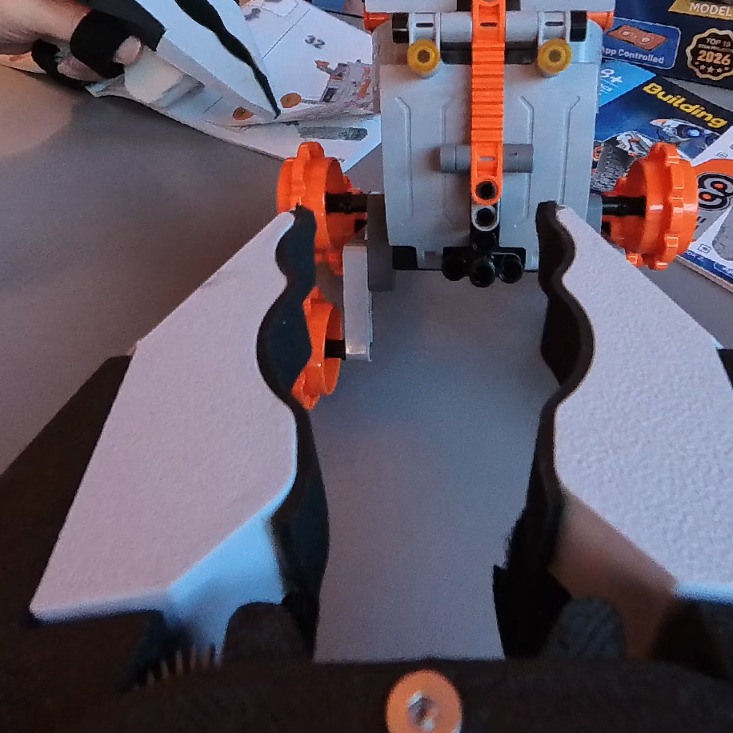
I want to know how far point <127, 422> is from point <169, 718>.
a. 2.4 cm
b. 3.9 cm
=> b
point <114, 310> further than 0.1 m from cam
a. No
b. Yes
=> b
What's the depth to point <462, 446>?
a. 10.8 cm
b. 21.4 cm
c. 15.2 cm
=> b
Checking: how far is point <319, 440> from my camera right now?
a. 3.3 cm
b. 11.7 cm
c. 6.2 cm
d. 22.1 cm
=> d
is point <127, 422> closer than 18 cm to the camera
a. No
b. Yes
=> b
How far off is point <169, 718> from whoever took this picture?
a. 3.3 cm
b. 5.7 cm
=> b
